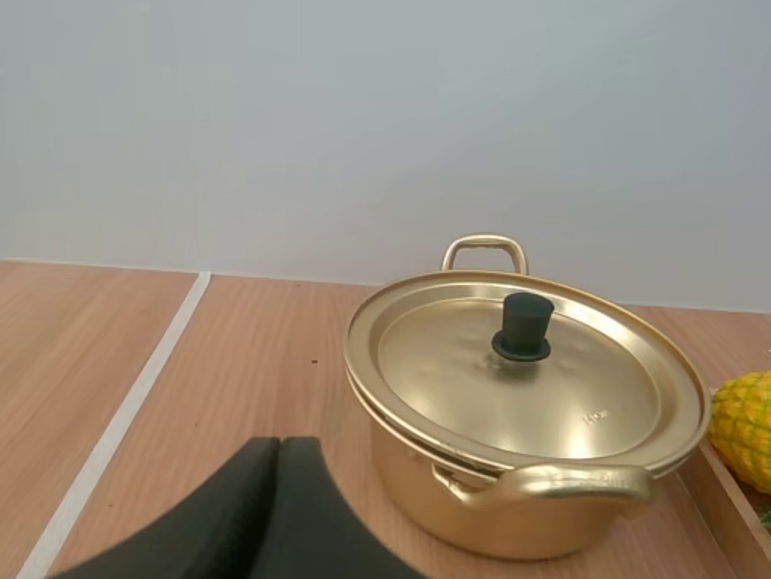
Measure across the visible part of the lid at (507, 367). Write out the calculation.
Physical size ≈ 16.8 cm
Edge pixels: (380, 290), (670, 467)
Size in pixels = √((670 − 380)² + (467 − 290)²) = 340 px
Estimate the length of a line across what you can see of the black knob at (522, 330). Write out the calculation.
Physical size ≈ 3.2 cm
Edge pixels: (520, 361), (525, 293)
Size in pixels = √((525 − 520)² + (361 − 293)²) = 68 px
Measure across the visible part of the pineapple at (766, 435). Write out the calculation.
Physical size ≈ 6.0 cm
Edge pixels: (766, 373), (766, 493)
Size in pixels = 493 − 373 = 120 px
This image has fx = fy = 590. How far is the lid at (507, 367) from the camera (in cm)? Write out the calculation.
Depth = focal length × physical size / size in pixels = 590 × 16.8 / 340 = 29.2 cm
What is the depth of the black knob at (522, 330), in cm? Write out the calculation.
Depth = focal length × physical size / size in pixels = 590 × 3.2 / 68 = 27.8 cm
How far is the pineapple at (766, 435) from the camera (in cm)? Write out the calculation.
Depth = focal length × physical size / size in pixels = 590 × 6.0 / 120 = 29.5 cm
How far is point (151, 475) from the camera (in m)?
0.302
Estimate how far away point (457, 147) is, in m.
0.428
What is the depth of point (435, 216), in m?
0.458
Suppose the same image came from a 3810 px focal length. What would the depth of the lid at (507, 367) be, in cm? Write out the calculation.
Depth = focal length × physical size / size in pixels = 3810 × 16.8 / 340 = 188.3 cm
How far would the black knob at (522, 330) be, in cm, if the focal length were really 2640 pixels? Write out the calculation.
Depth = focal length × physical size / size in pixels = 2640 × 3.2 / 68 = 124.2 cm
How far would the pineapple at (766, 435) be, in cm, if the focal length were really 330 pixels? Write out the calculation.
Depth = focal length × physical size / size in pixels = 330 × 6.0 / 120 = 16.5 cm
